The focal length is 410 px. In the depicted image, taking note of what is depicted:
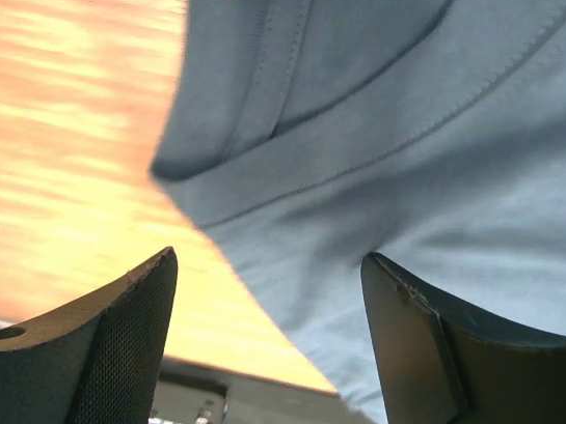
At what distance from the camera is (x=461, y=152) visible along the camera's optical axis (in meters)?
0.130

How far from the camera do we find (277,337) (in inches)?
8.70

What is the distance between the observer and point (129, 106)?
137 mm

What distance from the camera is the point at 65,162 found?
0.159 m

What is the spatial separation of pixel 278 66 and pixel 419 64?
39 mm

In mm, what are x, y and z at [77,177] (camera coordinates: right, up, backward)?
(-83, 14, -164)

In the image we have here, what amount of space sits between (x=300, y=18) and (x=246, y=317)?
0.500ft

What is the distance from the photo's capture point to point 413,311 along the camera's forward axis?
97mm

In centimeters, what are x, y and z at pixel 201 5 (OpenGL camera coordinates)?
(-2.2, 5.7, -11.1)

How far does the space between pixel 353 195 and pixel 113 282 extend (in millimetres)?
84

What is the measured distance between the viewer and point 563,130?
0.117 m

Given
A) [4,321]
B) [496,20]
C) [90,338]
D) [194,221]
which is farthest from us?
[4,321]

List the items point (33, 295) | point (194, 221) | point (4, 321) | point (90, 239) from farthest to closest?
point (4, 321) → point (33, 295) → point (90, 239) → point (194, 221)

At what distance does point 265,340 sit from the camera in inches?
8.89

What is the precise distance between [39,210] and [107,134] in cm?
6.4

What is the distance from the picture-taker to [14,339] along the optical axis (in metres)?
0.072

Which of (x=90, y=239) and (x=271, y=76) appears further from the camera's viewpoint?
(x=90, y=239)

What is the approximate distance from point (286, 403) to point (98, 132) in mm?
210

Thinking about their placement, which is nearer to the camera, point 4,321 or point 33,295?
point 33,295

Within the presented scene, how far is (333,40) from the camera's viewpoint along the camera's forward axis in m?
0.110

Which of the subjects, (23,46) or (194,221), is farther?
(194,221)

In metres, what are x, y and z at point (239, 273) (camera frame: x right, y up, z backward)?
(-0.020, -0.028, -0.187)
